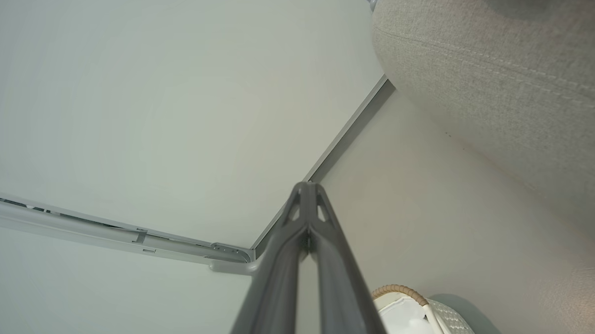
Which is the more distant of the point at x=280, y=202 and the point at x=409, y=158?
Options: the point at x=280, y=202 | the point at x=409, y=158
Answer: the point at x=280, y=202
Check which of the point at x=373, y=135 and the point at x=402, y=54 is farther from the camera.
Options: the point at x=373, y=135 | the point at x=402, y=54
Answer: the point at x=373, y=135
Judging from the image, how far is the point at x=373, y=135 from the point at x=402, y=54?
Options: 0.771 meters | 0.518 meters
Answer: 0.518 meters
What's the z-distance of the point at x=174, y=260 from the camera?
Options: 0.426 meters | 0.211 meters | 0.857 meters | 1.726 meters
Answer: 0.857 meters
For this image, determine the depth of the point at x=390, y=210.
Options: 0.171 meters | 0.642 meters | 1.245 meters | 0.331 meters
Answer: 0.642 meters
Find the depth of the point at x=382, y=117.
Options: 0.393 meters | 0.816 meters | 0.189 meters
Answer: 0.816 meters
